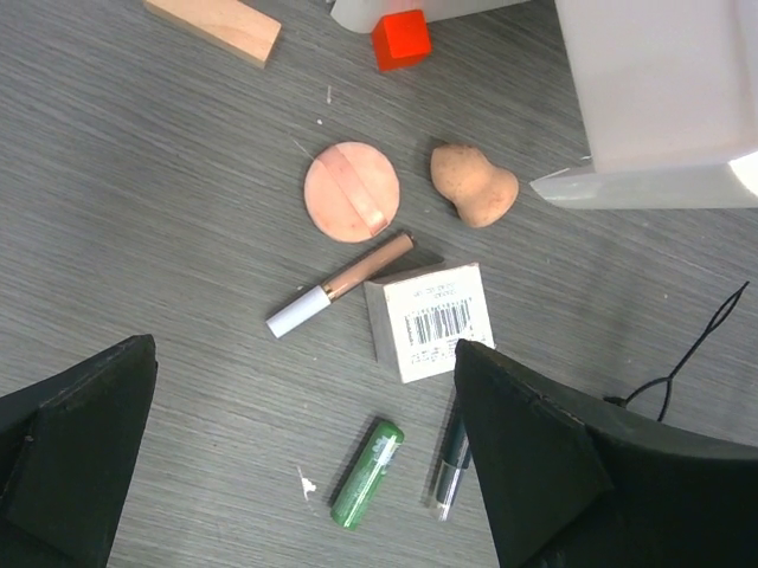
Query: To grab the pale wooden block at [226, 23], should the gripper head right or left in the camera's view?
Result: Left
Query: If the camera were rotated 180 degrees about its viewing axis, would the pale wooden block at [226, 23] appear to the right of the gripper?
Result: Yes
